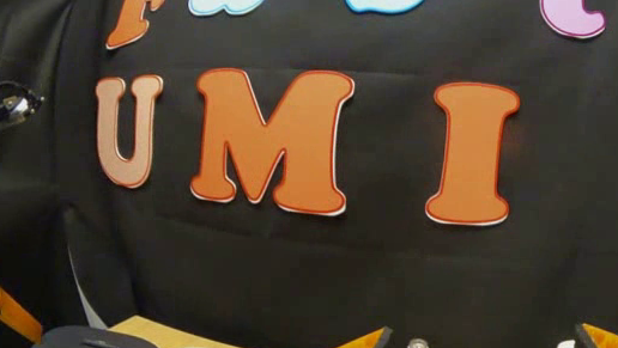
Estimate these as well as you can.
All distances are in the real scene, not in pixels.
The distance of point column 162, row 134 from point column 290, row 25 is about 40 cm.
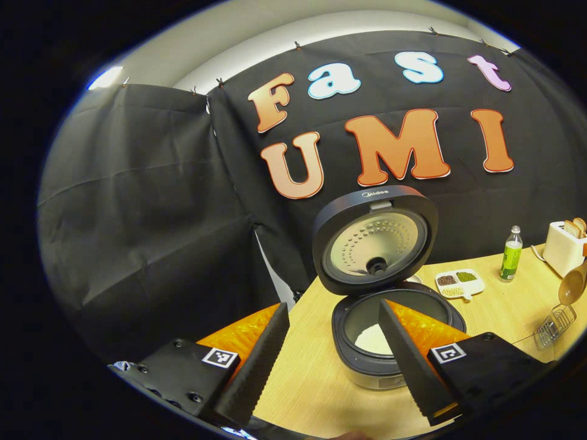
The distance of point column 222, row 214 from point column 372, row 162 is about 74 cm.
